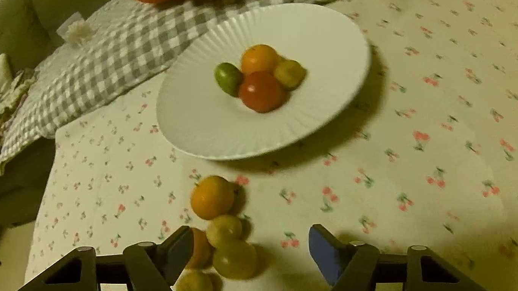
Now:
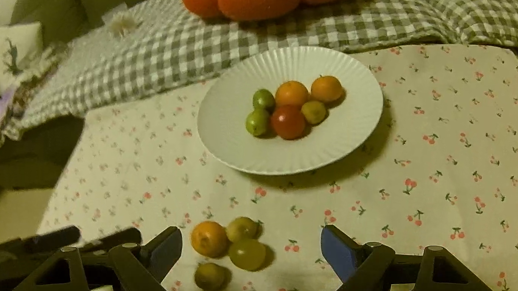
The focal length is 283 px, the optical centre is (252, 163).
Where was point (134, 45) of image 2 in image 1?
[90, 50]
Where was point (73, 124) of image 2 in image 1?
[47, 147]
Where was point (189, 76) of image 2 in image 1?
[150, 68]
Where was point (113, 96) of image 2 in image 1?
[78, 108]
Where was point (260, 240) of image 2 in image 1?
[249, 240]
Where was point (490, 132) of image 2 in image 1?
[498, 63]
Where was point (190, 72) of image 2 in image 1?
[149, 64]
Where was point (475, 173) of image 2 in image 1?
[494, 112]
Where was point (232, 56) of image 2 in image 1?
[190, 36]
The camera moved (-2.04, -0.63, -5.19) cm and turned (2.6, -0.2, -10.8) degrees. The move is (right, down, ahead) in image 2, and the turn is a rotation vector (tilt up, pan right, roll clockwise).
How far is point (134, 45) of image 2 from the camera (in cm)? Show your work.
Same point in image 1: (90, 50)
Lens distortion: too large to triangulate
Estimated depth ≈ 50.4 cm
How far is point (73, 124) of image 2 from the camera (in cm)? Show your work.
Same point in image 1: (47, 147)
Lens distortion: too large to triangulate
Estimated depth ≈ 58.2 cm
